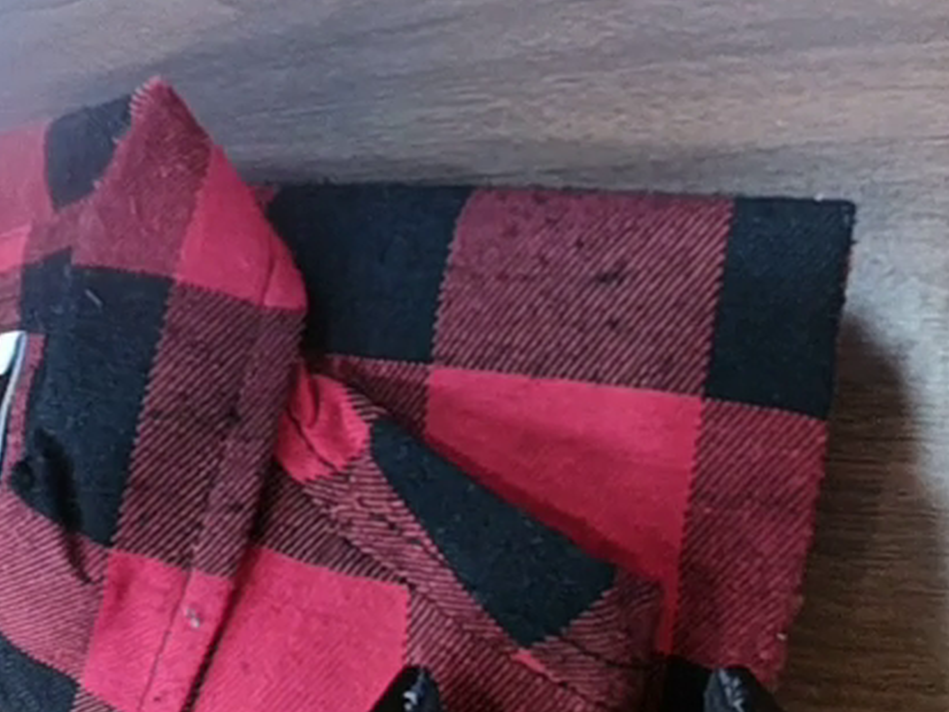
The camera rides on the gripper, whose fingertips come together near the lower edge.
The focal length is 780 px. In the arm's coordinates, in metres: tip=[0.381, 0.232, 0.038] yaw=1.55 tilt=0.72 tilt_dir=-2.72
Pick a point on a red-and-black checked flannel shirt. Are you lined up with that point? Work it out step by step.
Red-and-black checked flannel shirt: pixel (527, 478)
Going straight down, the gripper lands at: (573, 708)
Error right in the picture ~ -0.008 m
Error up in the picture ~ 0.031 m
Picture right, in the arm's axes = (cos(yaw), sin(yaw)) = (cos(1.55), sin(1.55)) = (0.021, 1.000)
Picture up, in the arm's axes = (-sin(yaw), cos(yaw)) = (-1.000, 0.021)
Move = error right * picture right + error up * picture up = -0.008 * (0.021, 1.000) + 0.031 * (-1.000, 0.021) = (-0.031, -0.007) m
Goal = tip + move = (0.381, 0.232) + (-0.031, -0.007) = (0.350, 0.225) m
Length of the move = sqrt((-0.031)**2 + (-0.007)**2) = 0.032 m
Lined up (within 0.02 m)? 0.032 >= 0.02, so no
